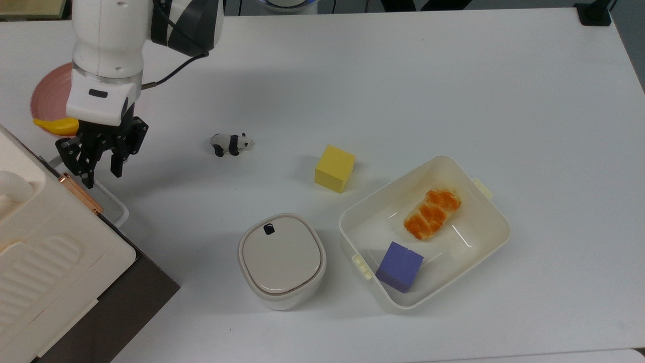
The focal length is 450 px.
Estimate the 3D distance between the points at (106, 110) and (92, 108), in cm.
1.5
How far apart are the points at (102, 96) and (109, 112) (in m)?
0.024
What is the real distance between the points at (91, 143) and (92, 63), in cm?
14.5
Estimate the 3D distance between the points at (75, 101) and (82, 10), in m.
0.108
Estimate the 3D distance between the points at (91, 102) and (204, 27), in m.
0.179
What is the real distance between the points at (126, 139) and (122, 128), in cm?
9.7
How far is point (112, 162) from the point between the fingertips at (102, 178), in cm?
3.1
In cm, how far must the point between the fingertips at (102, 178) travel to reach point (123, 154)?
6.0
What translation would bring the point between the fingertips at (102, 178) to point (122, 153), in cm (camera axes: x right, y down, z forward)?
4.2, -4.0, -1.9
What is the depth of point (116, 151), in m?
0.737
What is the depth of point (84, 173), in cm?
69.7
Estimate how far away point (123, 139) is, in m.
0.696
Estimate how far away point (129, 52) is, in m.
0.565
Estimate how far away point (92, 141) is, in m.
0.660
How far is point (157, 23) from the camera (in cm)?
60.9
